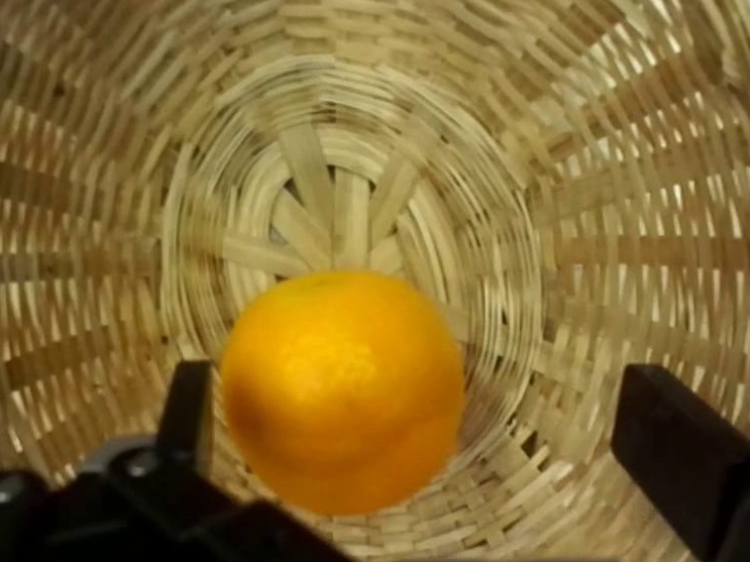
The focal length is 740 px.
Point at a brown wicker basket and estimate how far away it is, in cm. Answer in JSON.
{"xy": [68, 147], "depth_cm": 17.4}
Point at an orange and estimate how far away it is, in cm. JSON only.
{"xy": [342, 394], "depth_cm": 15.0}
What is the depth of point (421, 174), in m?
0.190
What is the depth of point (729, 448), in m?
0.124
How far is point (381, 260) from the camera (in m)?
0.198
